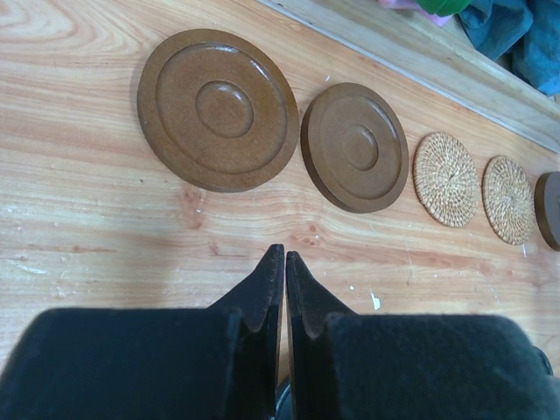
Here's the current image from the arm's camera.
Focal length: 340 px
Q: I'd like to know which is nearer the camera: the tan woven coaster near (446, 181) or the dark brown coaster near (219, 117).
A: the dark brown coaster
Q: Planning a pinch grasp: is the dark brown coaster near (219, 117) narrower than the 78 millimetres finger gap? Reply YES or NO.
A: NO
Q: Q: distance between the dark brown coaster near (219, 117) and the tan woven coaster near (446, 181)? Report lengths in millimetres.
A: 237 millimetres
